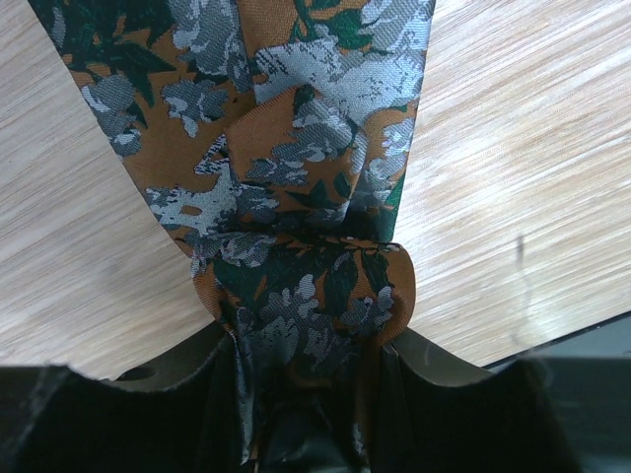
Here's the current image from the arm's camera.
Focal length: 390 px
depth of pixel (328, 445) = 4.3 inches
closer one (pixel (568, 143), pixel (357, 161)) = Pixel (357, 161)
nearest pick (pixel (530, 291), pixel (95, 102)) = Pixel (95, 102)
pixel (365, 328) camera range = 3.7 inches
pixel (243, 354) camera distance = 3.7 inches
